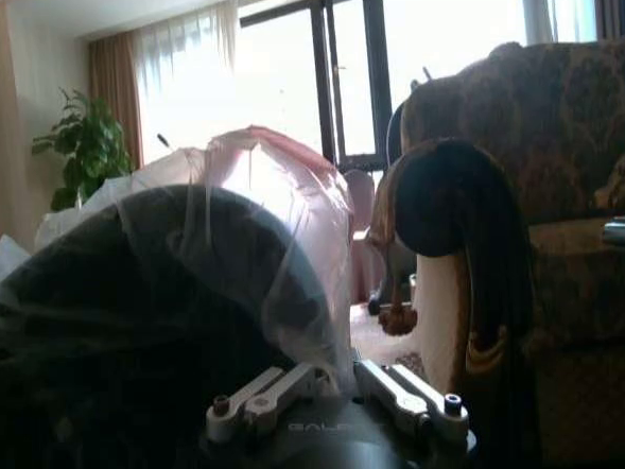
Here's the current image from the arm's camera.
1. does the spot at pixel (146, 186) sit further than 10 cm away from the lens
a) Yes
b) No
a
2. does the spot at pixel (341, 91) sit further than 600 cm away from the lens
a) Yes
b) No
b
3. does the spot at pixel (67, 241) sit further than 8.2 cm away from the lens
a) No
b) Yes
b
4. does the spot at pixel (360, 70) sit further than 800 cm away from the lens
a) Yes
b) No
b
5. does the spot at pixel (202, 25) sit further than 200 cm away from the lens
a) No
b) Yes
b
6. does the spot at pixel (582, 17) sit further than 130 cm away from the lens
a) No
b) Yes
b
